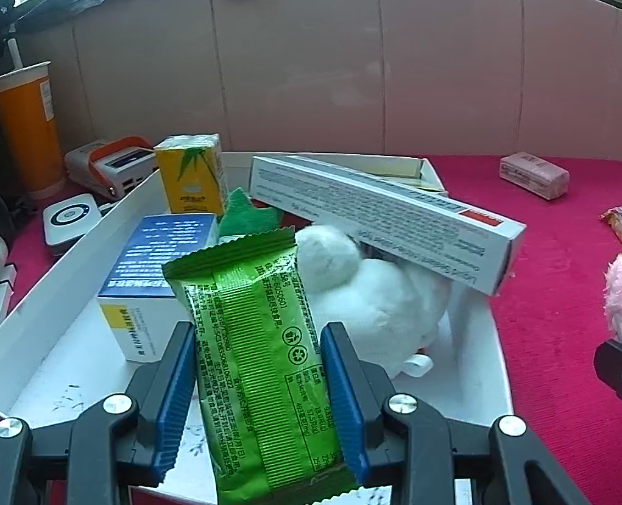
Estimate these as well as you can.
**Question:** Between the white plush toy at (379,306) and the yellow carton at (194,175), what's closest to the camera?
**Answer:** the white plush toy

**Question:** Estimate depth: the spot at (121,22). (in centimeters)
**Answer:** approximately 35.0 cm

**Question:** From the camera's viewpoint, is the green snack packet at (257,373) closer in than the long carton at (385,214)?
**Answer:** yes

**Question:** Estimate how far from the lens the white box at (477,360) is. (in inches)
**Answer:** approximately 6.4 in

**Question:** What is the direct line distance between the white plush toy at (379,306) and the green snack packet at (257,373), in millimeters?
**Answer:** approximately 75 mm

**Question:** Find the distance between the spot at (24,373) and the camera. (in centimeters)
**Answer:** approximately 16.1 cm

